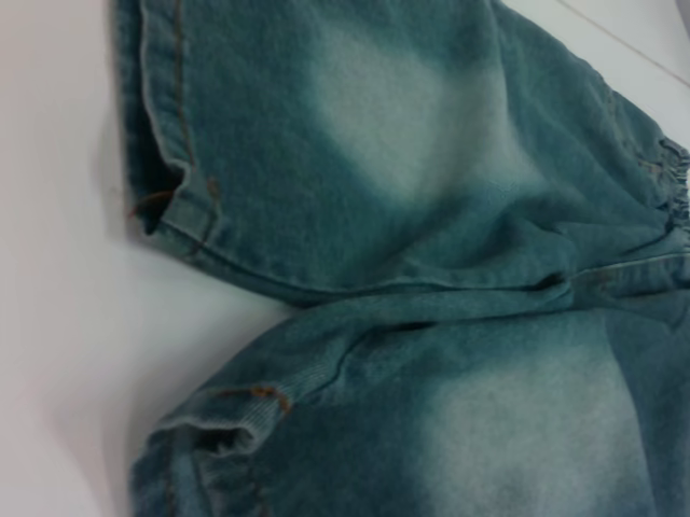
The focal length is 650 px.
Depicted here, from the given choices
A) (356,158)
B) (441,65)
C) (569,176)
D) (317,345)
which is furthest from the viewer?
(569,176)

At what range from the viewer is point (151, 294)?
0.206m

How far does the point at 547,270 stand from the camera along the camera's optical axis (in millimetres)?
334

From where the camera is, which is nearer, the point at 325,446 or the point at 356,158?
the point at 325,446

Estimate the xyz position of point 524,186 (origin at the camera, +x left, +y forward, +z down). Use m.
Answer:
(-0.106, 0.378, -0.043)

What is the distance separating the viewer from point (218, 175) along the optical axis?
0.765 feet

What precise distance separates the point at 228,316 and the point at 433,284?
0.303ft

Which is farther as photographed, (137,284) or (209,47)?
(209,47)

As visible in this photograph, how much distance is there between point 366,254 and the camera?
27.7 cm

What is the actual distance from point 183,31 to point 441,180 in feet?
0.477

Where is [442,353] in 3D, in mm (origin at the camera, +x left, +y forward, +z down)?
(-42, 266, 37)

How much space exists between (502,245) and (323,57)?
5.07 inches

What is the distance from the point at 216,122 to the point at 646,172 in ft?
1.278

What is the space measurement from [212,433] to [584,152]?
0.363 metres

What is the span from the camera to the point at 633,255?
0.455 metres

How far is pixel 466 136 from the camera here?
1.161 ft

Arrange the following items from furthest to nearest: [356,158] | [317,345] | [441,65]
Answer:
[441,65] > [356,158] > [317,345]

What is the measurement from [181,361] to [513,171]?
23.6 cm

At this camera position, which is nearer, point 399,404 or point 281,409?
point 281,409

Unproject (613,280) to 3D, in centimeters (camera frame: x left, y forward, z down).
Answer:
(-18.0, 43.4, 1.2)

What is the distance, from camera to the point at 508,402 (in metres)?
0.305

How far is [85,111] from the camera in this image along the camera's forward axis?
21.1 centimetres

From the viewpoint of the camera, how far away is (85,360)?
18.5 centimetres
